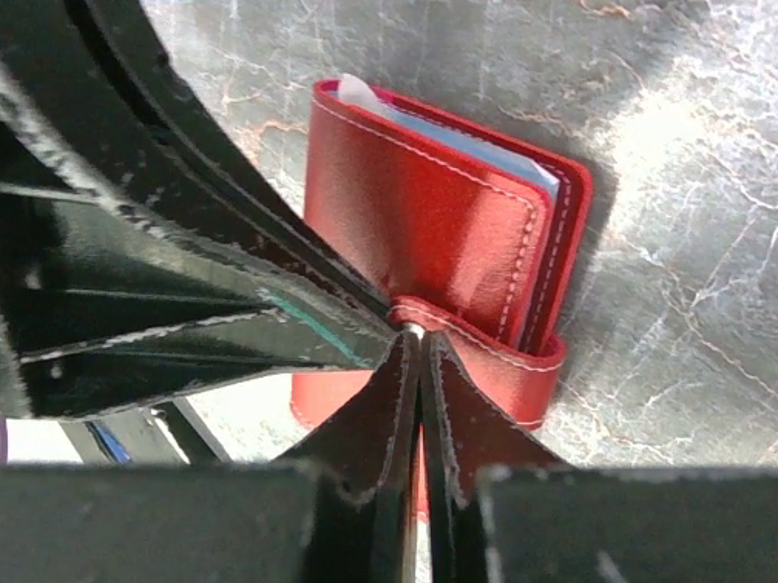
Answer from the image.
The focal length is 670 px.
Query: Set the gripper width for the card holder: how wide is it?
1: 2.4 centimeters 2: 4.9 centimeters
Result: 2
